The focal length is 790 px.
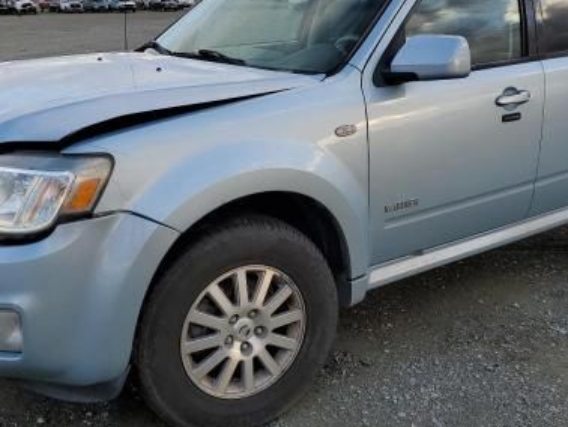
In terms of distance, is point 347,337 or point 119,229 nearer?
point 119,229

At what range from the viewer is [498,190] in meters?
3.78

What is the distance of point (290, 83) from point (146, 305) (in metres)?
1.03

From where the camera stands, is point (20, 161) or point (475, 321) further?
point (475, 321)

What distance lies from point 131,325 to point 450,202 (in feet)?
5.28

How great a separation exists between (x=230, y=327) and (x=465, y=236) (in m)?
1.37

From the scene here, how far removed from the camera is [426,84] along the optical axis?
11.1ft

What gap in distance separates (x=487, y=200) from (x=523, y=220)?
1.31 feet

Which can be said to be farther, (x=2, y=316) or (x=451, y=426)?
(x=451, y=426)

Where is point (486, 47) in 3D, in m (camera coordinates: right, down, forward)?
(0.95, -0.78, 3.70)

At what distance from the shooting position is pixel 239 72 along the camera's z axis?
10.7 ft

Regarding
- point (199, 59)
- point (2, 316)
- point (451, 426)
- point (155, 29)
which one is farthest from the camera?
point (155, 29)

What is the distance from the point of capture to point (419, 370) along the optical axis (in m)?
3.56

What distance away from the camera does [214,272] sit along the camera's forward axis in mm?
2796

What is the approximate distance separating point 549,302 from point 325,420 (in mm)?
1733

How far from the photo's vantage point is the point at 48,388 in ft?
8.87

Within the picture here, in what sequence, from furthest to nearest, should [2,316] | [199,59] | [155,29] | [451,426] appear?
[155,29] → [199,59] → [451,426] → [2,316]

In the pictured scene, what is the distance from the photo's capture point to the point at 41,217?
2.48 meters

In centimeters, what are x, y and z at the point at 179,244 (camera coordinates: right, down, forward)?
(-36, 11, 277)

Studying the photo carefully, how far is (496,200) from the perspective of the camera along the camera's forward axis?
380 centimetres

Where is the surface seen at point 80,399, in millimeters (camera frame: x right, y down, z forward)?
(-683, 621, 2708)

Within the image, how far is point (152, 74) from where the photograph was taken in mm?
3242

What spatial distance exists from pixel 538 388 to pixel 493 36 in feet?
5.32
